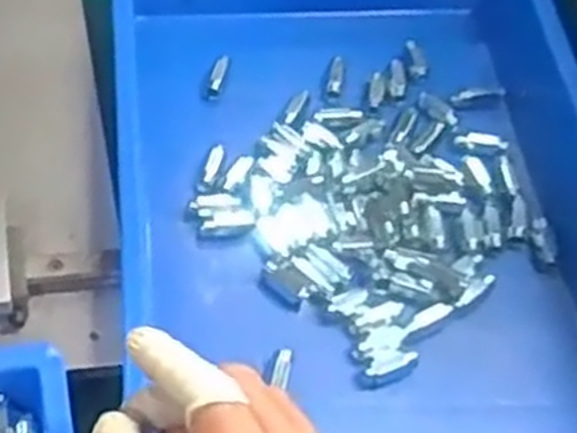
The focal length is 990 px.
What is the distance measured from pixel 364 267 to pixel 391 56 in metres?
0.156

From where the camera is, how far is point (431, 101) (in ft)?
1.981

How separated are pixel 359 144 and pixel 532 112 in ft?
0.331

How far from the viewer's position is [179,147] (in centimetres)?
56.0

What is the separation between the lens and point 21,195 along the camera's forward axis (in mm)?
497

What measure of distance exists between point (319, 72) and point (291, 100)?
2.9cm

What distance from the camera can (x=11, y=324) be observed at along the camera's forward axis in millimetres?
452

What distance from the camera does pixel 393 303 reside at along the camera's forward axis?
1.707 feet

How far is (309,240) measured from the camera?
533 mm

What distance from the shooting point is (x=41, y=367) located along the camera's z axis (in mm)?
433

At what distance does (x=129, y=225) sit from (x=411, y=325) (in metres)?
0.150

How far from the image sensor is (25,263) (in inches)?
18.43

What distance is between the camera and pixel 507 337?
526 mm

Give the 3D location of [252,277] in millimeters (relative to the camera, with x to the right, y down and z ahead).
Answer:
(-20, 32, 524)

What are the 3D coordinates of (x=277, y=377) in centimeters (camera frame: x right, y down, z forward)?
(-0.7, 7.7, 48.7)

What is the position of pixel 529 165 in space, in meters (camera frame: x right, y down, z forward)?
(0.128, -0.029, 0.585)
